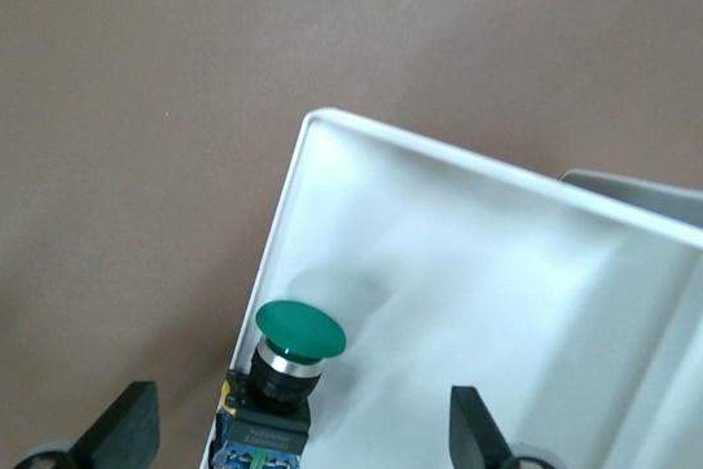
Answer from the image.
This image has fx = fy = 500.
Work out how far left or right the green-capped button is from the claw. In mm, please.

Left: 6 mm.

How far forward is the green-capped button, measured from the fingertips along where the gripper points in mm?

42 mm.

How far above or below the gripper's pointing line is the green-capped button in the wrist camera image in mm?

Up: 9 mm.

